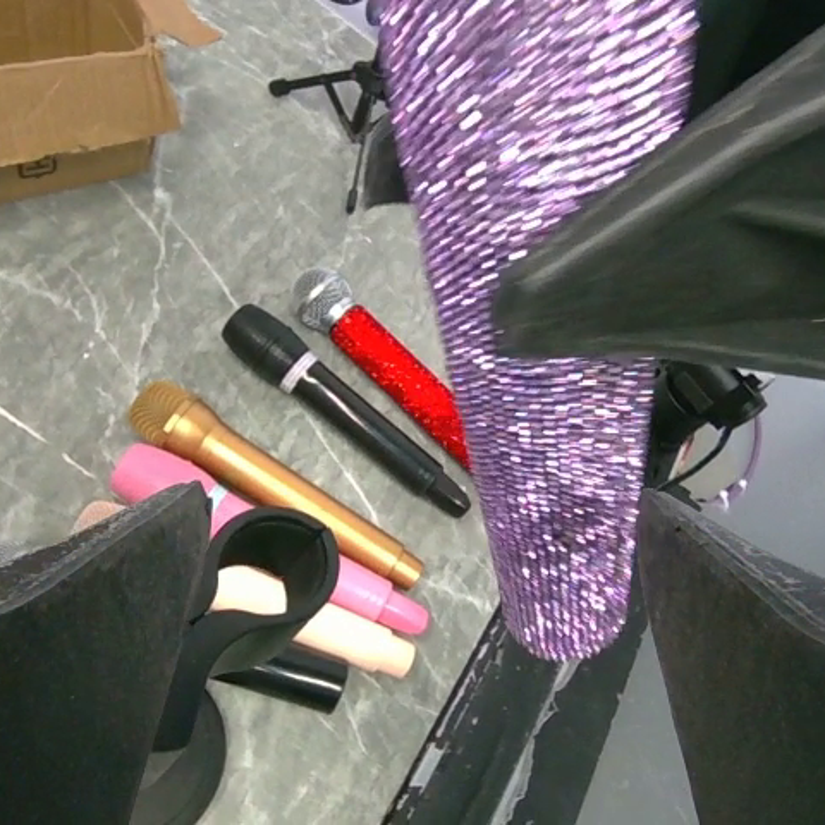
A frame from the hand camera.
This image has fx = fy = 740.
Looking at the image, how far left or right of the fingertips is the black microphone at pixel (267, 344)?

Left: 137 millimeters.

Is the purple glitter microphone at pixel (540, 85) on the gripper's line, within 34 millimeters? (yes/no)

No.

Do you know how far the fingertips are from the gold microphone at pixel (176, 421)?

About 393 millimeters.

